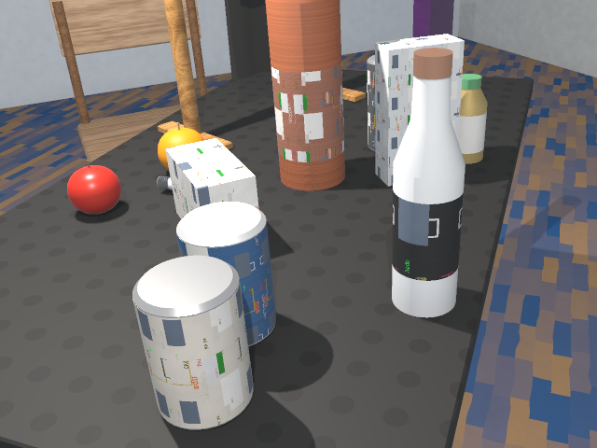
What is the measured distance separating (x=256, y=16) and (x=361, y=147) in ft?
0.988

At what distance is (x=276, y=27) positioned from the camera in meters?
0.725

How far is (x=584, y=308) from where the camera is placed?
1.720 metres

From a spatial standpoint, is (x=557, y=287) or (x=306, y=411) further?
(x=557, y=287)

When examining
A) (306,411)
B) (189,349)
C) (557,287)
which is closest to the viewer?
(189,349)

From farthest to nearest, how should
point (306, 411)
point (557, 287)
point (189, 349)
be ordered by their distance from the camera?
point (557, 287) > point (306, 411) > point (189, 349)

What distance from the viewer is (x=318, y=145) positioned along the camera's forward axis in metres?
0.780

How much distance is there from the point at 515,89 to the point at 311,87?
55.9cm

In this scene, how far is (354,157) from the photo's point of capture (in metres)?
0.899

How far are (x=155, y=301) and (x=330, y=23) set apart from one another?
1.427 feet

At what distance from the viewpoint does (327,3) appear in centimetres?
70.9

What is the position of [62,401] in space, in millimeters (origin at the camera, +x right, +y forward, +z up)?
(-186, 499, -140)

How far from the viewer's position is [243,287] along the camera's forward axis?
0.509m

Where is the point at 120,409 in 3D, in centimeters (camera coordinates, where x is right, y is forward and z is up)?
(-13.7, 48.7, -14.3)

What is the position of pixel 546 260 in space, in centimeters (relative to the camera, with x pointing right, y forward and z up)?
(78.5, 194.5, -11.7)

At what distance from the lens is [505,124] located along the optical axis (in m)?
0.980

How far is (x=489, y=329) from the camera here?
5.471ft

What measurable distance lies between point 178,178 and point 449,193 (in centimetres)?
33.0

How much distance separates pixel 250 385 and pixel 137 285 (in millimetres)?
117

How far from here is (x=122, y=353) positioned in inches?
21.51

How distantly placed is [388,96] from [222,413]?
444 millimetres
